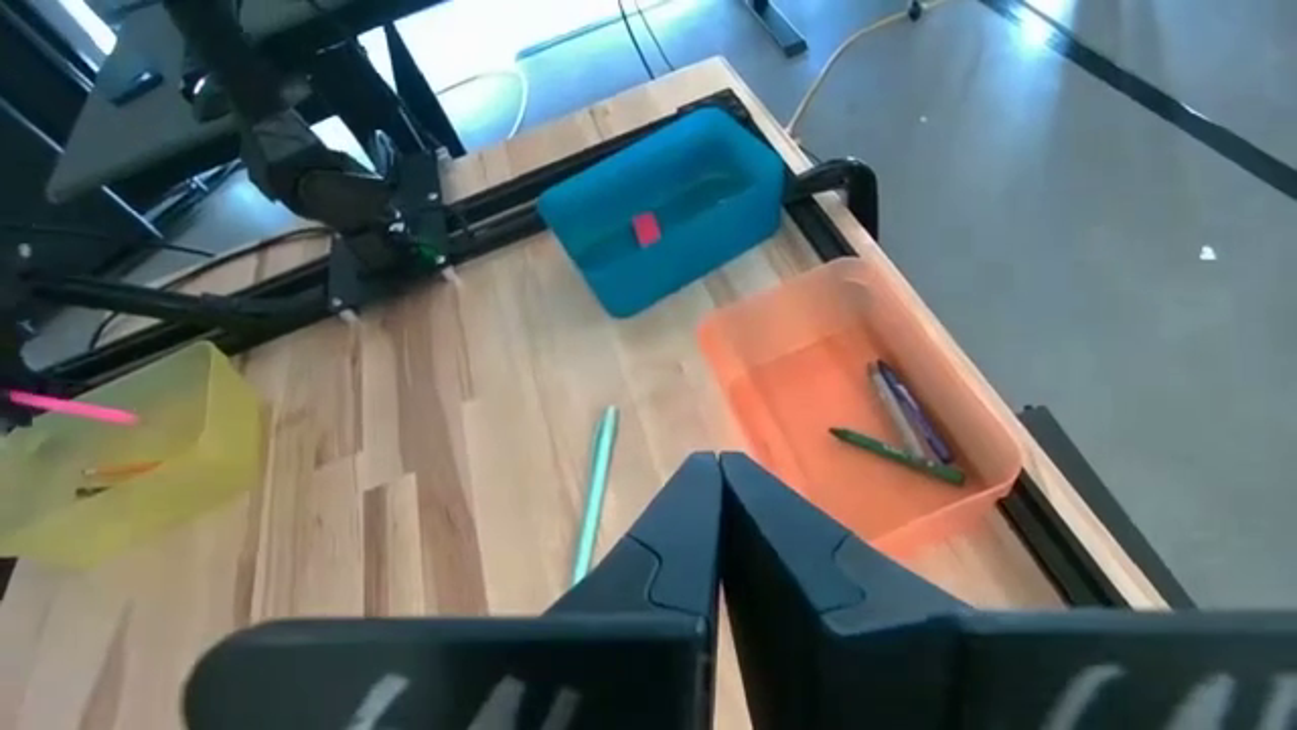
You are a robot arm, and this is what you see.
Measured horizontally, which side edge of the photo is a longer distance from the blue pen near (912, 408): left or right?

left

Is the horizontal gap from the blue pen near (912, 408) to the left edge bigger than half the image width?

yes

